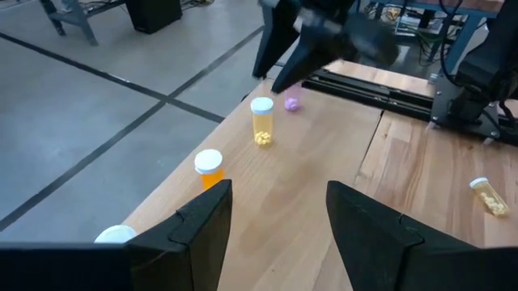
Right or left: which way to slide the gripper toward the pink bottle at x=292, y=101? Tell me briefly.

The answer is right.

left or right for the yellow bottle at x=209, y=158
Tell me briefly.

Left, judging by the image.

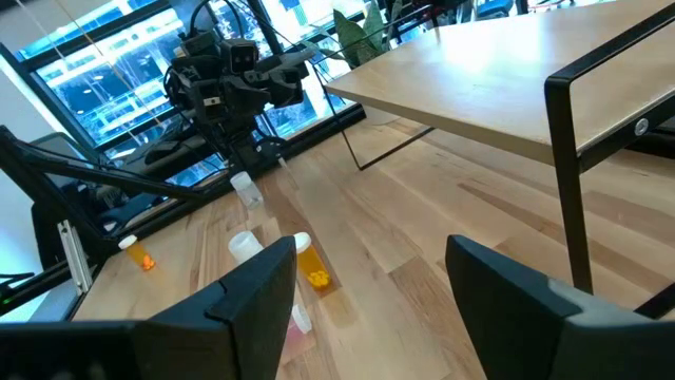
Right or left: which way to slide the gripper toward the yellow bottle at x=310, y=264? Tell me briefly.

The answer is left.

